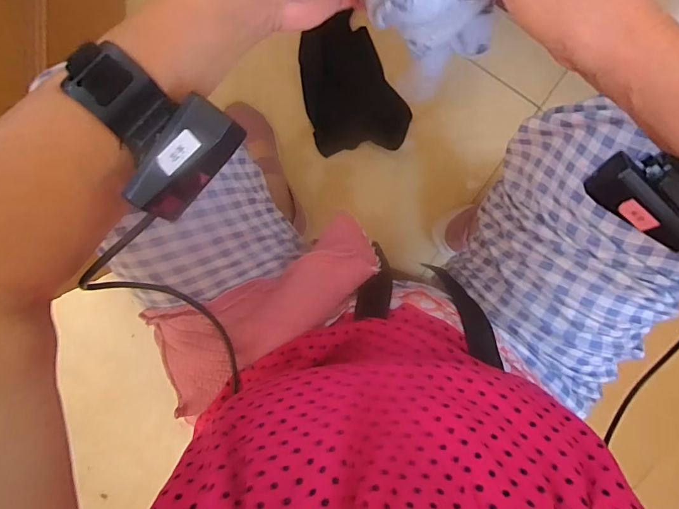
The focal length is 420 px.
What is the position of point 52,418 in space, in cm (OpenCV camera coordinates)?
(-15.4, 8.8, 21.8)

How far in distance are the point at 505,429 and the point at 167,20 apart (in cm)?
30.8

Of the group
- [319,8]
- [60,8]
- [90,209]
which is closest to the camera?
[90,209]

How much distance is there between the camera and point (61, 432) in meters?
0.219

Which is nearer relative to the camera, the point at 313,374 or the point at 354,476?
the point at 354,476

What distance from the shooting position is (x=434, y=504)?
22.8cm

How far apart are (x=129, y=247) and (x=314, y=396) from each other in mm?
173

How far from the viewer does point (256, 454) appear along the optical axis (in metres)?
0.234

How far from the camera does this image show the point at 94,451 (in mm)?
851

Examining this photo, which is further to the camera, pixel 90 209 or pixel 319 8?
pixel 319 8

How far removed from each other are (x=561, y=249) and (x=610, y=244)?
0.034 metres

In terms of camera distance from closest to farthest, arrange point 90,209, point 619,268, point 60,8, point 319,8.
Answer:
point 90,209
point 319,8
point 619,268
point 60,8

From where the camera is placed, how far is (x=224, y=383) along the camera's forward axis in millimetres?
383

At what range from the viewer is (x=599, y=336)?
367 millimetres

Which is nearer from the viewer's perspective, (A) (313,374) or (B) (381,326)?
(A) (313,374)

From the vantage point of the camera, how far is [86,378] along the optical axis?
82.8 cm

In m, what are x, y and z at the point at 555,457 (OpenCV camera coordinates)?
(0.124, 0.117, 0.251)

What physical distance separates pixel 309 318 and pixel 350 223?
0.357 ft

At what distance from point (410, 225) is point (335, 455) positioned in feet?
2.227

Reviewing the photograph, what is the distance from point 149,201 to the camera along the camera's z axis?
0.221 metres

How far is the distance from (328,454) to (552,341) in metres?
0.255

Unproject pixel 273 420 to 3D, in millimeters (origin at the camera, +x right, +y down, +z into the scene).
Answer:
(-41, 103, 259)

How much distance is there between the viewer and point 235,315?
0.371m
